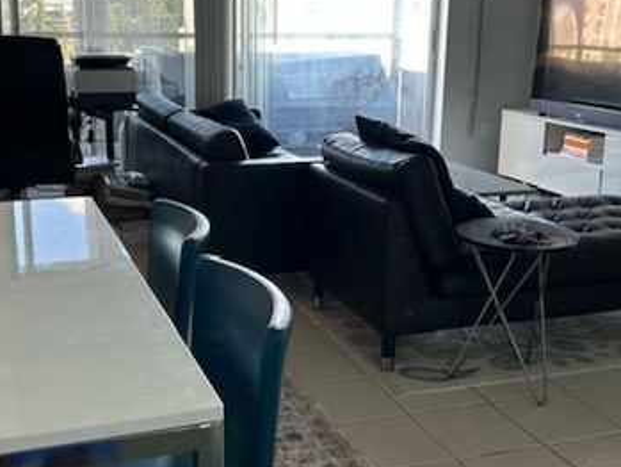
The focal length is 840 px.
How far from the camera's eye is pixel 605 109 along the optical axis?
5.48 meters

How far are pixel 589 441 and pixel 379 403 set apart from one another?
0.66m

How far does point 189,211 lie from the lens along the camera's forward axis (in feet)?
6.12

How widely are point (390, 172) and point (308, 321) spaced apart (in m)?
0.90

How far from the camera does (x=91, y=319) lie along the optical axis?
1.37 meters

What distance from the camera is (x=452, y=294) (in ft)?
10.1

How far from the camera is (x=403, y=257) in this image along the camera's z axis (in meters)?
3.01

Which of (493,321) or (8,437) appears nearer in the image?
(8,437)

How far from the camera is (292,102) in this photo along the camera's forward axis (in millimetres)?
6289

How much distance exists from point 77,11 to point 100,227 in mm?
4024

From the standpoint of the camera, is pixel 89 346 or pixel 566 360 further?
pixel 566 360

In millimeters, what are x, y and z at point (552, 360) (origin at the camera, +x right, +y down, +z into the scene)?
(919, 482, 3301)

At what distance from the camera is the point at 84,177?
5.10 meters

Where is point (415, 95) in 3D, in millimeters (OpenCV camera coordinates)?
(817, -1080, 6566)

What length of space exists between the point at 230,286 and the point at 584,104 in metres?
4.75

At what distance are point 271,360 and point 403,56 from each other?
5.56m

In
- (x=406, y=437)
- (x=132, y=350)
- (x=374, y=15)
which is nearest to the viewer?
(x=132, y=350)

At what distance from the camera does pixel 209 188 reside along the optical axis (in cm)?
366

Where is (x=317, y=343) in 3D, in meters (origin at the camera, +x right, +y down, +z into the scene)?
(0.03, 0.44, 3.39)

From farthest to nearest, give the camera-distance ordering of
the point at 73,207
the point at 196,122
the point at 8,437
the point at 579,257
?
the point at 196,122 > the point at 579,257 > the point at 73,207 > the point at 8,437

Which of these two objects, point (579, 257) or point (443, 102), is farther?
point (443, 102)

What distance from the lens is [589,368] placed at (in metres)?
3.25

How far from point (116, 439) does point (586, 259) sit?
8.36ft
